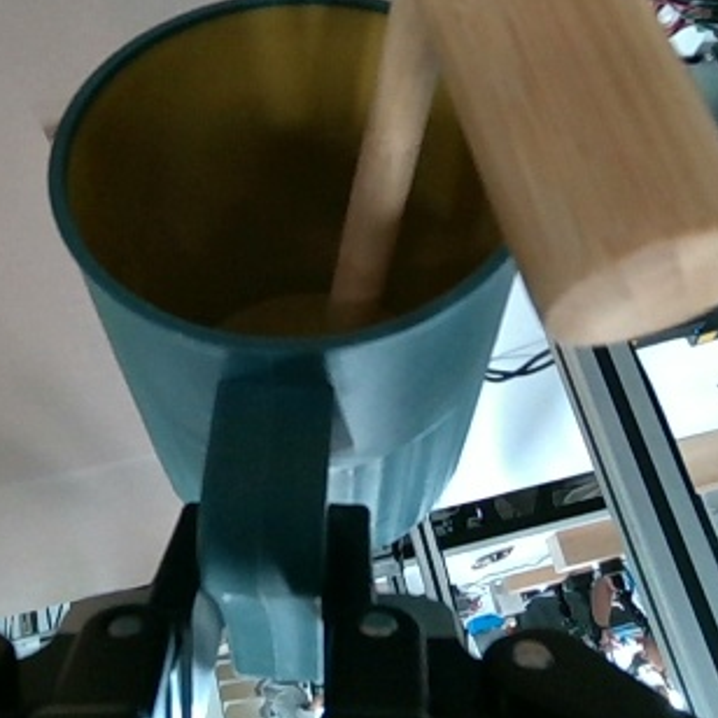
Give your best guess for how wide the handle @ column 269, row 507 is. I'd estimate 1.7 cm.
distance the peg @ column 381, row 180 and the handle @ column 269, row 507 They're about 5.2 cm apart.
